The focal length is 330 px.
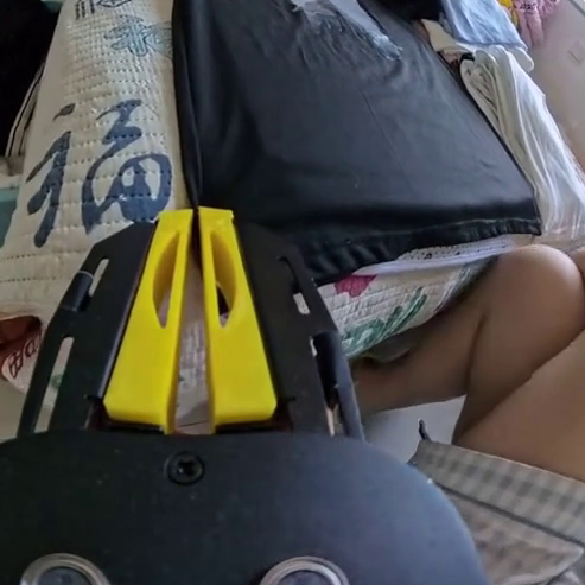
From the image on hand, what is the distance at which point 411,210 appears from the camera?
0.288 meters

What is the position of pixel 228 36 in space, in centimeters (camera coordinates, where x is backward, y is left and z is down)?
(-25.3, 4.9, -24.5)

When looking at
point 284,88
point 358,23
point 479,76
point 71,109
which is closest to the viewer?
point 71,109

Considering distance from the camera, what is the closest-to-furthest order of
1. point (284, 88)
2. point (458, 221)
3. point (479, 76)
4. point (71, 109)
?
point (71, 109) → point (284, 88) → point (458, 221) → point (479, 76)

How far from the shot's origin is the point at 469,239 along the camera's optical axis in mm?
368

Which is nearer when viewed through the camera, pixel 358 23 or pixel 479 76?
pixel 358 23

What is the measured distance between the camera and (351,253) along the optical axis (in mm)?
248

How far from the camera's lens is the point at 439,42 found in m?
0.619

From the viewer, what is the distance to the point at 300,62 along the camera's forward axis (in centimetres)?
29.0

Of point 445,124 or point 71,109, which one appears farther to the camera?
point 445,124

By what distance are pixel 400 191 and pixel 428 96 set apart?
0.855 ft

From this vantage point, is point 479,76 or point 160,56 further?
point 479,76

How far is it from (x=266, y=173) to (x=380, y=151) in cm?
13.7

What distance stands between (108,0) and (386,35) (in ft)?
1.560

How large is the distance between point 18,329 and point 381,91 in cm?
51.4

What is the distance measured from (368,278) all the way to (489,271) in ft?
0.957

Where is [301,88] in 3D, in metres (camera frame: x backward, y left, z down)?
(-0.271, -0.018, -0.184)

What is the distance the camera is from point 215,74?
226 millimetres

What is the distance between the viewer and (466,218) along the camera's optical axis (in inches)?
13.91

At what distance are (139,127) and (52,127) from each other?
0.257ft

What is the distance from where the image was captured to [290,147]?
233 millimetres

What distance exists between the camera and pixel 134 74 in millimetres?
202

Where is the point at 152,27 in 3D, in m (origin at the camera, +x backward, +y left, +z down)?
(-0.229, 0.123, -0.252)
